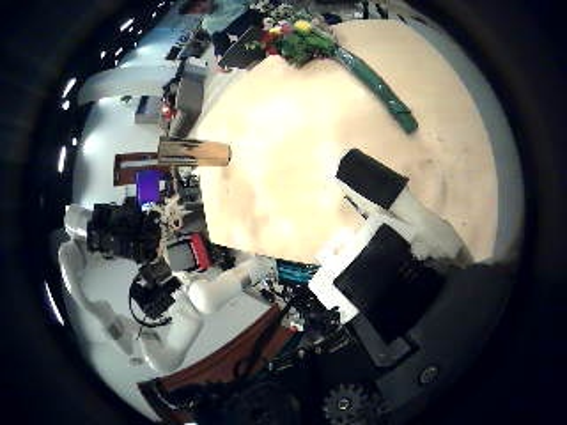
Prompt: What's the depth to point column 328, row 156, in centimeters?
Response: Roughly 29.9 cm from the viewpoint.

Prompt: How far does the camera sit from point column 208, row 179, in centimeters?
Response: Approximately 68.2 cm.

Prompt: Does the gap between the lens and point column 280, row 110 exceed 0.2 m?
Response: Yes.

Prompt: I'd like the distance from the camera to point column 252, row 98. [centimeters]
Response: It's about 41.0 cm away.

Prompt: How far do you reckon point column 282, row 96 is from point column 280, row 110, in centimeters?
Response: Just about 5.1 cm.

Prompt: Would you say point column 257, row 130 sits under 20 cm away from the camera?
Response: No.

